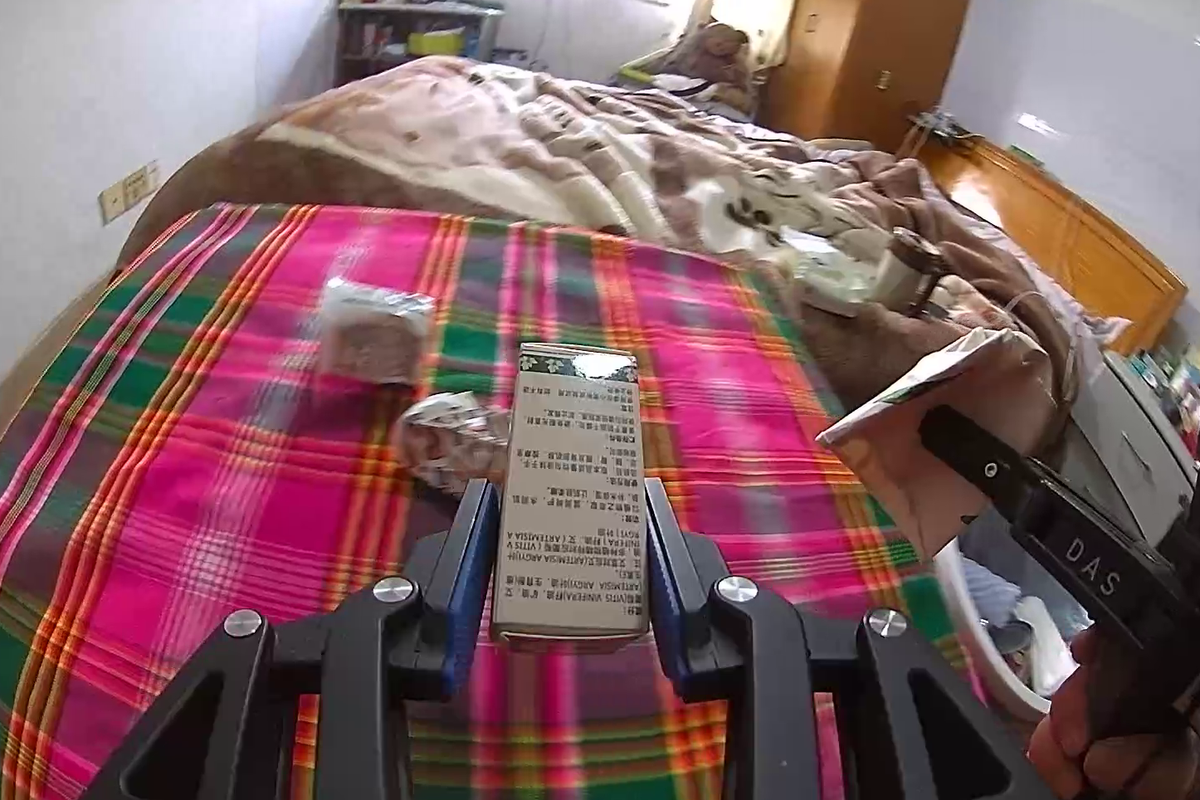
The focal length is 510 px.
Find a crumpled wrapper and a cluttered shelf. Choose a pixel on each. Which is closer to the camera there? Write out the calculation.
Crumpled wrapper: pixel (450, 443), depth ~ 22.5 cm
Cluttered shelf: pixel (408, 20), depth ~ 192.0 cm
Depths: 22.5 < 192.0
Closer to the camera: crumpled wrapper
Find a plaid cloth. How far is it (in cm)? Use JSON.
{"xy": [201, 443], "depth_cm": 21.2}
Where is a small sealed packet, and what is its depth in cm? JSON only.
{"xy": [375, 331], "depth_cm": 24.3}
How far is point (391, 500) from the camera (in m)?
0.22
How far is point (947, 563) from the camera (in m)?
0.24
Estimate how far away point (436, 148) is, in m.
0.70
